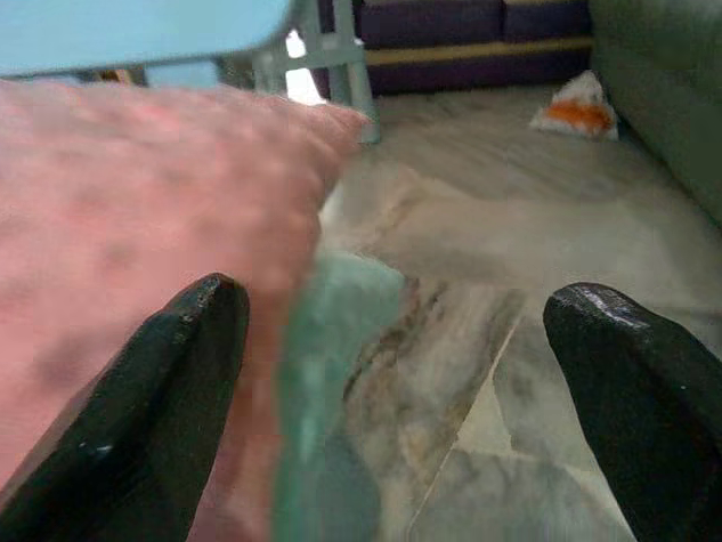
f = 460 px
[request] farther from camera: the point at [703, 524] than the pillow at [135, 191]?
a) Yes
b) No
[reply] b)
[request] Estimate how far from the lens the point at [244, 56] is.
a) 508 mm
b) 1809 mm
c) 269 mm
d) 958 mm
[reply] c)
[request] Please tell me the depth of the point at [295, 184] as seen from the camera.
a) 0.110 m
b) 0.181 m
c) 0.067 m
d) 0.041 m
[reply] b)
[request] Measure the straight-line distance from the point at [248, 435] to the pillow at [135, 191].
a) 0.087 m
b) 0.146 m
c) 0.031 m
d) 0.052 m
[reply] a)
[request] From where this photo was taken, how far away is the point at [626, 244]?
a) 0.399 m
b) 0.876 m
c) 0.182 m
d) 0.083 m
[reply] b)
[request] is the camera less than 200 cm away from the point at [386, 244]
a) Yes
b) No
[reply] a)
